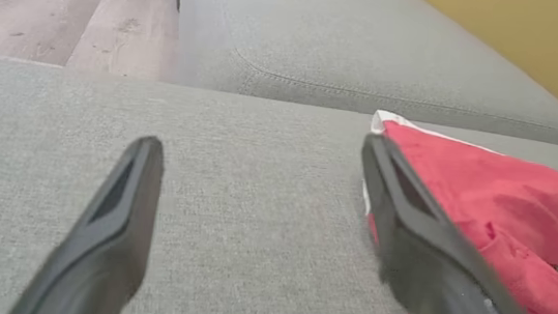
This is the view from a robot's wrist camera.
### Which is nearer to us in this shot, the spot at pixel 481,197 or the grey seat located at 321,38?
The spot at pixel 481,197

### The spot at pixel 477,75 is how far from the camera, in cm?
74.2 centimetres

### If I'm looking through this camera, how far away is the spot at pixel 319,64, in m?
0.632 metres

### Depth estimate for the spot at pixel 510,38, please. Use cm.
99.5 centimetres

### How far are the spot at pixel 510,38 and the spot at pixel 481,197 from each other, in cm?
83.8 centimetres

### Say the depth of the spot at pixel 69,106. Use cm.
33.2 centimetres

